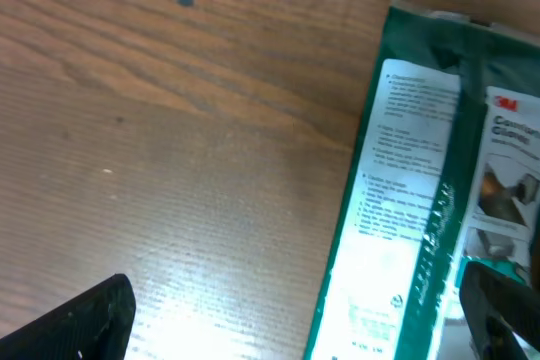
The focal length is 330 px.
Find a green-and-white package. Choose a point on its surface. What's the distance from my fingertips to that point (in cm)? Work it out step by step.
Where the fingertips would meet: at (288, 297), depth ≈ 9.5 cm
Green-and-white package: at (468, 119), depth ≈ 20.5 cm
Forward = object depth − fingertip depth = 20.5 − 9.5 = 11.0 cm
Right of the fingertips ≈ 11.4 cm
Down from the fingertips ≈ -7.2 cm
Total distance = √(forward² + right² + down²) = √(11.0² + 11.4² + (-7.2)²) = 17.4 cm
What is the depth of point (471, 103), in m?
0.207
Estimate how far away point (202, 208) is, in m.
0.217
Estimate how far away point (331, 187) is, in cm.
21.9
